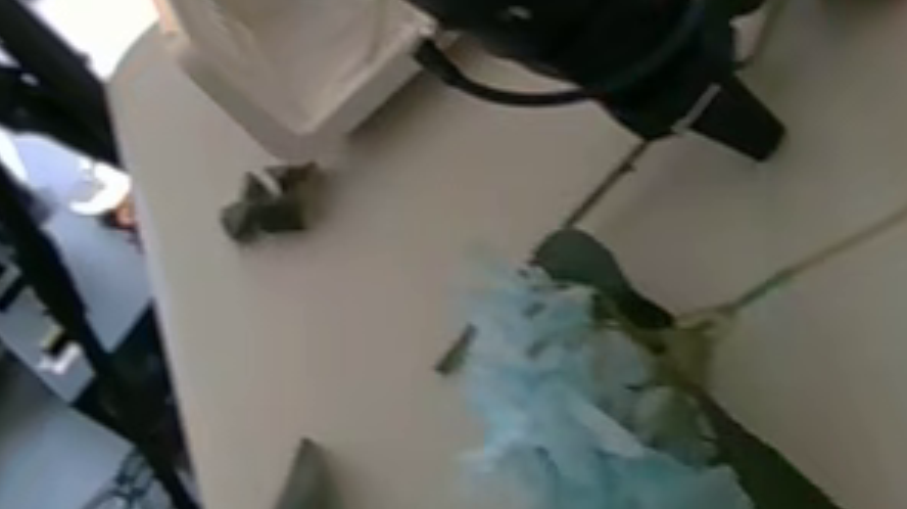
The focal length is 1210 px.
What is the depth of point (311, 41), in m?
0.869
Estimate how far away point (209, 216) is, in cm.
81.0
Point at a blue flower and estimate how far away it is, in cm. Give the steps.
Location: (583, 424)
Edge pixels: (537, 507), (670, 375)
Span in the image = √((670 − 537)² + (507 − 375)²) = 187 px
Actual span ≈ 7.0 cm
Distance from the camera = focal length × actual span / span in the image = 1210 × 7.0 / 187 = 45.3 cm
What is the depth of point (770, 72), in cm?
60.0
